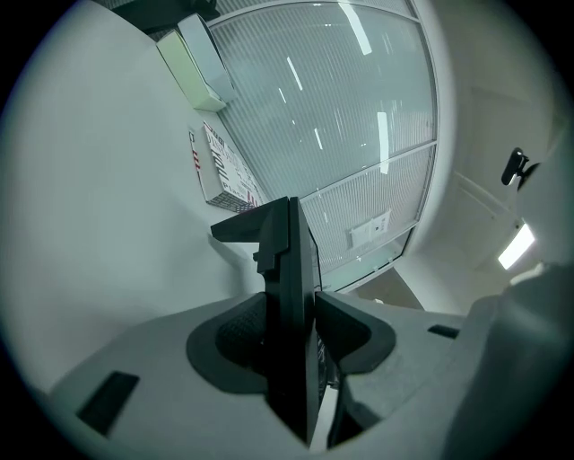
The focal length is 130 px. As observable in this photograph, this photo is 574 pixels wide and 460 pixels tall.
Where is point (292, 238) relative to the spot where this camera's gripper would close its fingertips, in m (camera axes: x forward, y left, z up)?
(0.006, 0.005, 0.045)

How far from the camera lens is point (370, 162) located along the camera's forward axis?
0.79 metres

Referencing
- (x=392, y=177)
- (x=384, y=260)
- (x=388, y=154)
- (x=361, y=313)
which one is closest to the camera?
(x=361, y=313)

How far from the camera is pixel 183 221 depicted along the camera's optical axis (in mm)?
120

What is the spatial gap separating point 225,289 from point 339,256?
1.44 m

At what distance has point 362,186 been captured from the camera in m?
0.90

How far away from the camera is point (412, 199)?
115.7 centimetres

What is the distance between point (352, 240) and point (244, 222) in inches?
52.31

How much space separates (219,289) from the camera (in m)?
0.13

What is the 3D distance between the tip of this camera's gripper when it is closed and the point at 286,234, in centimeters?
5.0

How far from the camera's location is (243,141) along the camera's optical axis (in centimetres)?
57.1

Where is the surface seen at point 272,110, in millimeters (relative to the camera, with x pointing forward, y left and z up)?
(512, 78, 546)

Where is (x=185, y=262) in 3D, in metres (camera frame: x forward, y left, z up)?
(0.102, 0.093, -0.031)

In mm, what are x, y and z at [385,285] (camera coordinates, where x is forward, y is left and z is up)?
(2954, -2514, -1487)

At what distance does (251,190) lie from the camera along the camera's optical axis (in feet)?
1.07

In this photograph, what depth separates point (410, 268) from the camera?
2015mm

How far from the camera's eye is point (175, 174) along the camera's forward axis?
0.13 metres

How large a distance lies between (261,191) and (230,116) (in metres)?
0.39

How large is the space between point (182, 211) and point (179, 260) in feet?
0.19

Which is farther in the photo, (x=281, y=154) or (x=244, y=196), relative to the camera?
(x=281, y=154)

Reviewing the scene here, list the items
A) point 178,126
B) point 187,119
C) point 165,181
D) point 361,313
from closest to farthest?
point 361,313
point 165,181
point 178,126
point 187,119

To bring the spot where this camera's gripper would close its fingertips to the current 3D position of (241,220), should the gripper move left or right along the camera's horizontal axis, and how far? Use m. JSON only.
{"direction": "left", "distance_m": 0.060}

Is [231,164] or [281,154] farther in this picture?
[281,154]

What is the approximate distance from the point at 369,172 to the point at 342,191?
24.5 cm

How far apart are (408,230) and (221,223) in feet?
7.72

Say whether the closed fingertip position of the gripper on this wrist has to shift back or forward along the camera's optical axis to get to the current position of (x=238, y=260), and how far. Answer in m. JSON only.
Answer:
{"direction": "forward", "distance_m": 0.084}

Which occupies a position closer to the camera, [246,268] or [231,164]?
[246,268]
